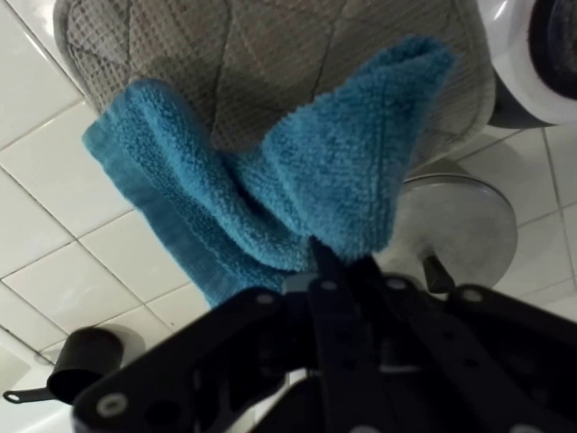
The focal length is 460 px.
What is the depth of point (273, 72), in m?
0.227
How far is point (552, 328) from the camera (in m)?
0.106
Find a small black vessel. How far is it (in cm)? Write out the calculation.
Pixel: (88, 358)
Endpoints: (27, 402), (117, 335)
Apparent size = sqrt((117 - 27)^2 + (402 - 335)^2) = 112 px
True size: about 12.7 cm
Depth = focal length * true size / apparent size = 460 * 12.7 / 112 = 52.2 cm
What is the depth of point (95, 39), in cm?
23.1
